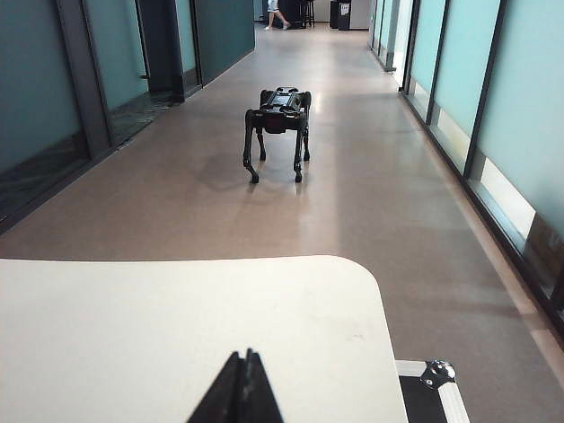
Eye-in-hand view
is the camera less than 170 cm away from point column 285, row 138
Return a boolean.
false

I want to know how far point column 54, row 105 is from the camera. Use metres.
I'd say 2.143 m.

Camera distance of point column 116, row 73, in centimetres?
274.6 cm, roughly.

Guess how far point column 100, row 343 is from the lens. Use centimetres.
Estimated at 31.6 cm.

